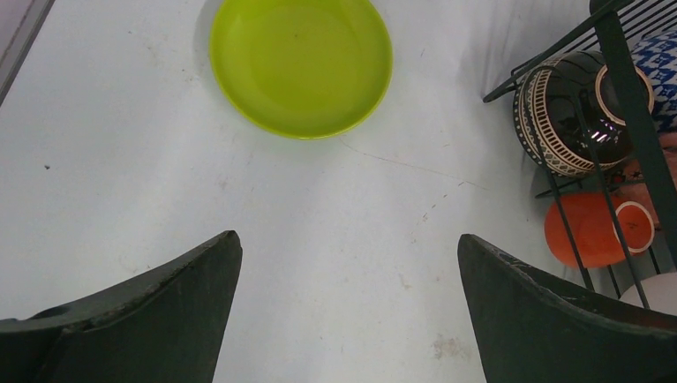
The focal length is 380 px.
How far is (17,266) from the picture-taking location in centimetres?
28.0

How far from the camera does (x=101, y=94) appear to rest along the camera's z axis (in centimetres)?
30.4

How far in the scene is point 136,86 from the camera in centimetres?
30.9

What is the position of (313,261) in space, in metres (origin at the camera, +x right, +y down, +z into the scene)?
(-0.020, 0.058, 0.311)

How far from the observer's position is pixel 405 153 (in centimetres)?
33.7

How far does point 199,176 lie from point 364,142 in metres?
0.140

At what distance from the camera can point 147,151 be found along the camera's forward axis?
0.997 feet

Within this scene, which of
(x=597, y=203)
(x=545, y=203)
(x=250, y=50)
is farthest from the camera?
(x=545, y=203)

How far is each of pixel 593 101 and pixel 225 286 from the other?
0.297m

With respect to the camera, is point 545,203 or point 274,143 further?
point 545,203

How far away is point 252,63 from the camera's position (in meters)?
0.322

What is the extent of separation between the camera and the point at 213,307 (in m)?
0.121

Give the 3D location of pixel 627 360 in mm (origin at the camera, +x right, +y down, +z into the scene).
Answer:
(44, 26, 55)

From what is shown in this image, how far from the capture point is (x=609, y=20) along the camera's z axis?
0.206 meters

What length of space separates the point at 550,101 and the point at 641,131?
10.5cm

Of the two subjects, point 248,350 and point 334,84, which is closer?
point 248,350

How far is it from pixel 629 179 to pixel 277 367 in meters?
0.326

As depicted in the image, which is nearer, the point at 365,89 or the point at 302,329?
the point at 302,329

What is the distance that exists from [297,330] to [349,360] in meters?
0.050

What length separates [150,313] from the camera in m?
0.085

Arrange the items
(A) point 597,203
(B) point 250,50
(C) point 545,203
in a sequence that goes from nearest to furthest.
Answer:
(A) point 597,203, (B) point 250,50, (C) point 545,203

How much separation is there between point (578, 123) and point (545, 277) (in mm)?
251

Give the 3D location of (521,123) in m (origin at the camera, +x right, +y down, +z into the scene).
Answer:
(0.157, -0.059, 0.319)
